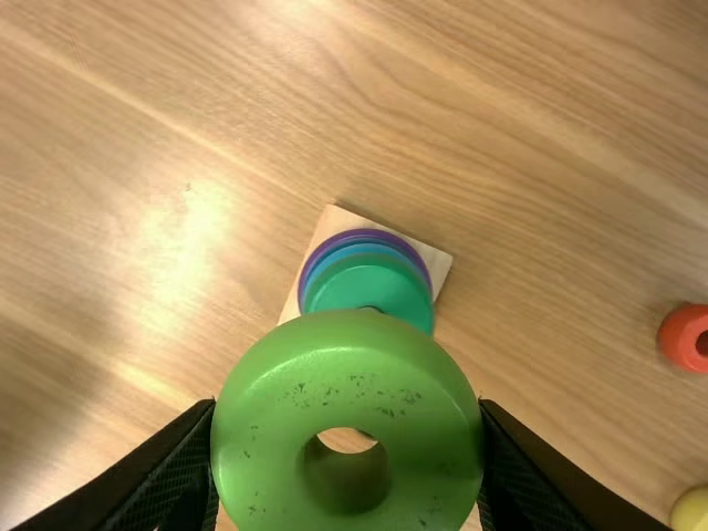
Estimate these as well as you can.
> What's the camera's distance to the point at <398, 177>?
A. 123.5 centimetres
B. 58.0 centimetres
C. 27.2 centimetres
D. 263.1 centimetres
C
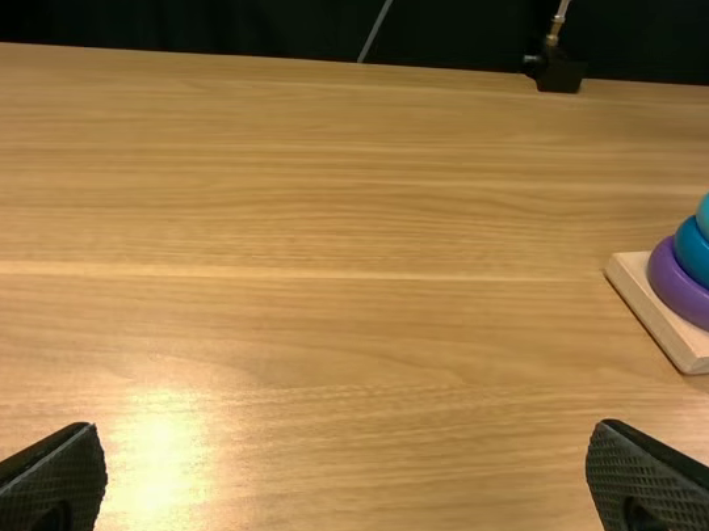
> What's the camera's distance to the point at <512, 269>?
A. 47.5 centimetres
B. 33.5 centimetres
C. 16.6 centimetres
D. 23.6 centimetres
B
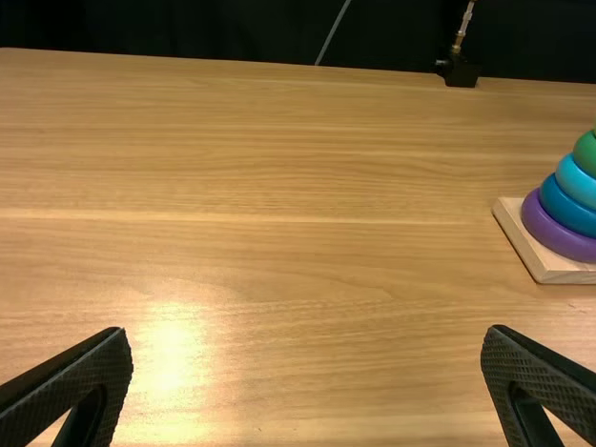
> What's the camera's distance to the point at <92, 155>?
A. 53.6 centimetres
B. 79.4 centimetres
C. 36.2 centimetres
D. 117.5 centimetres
C
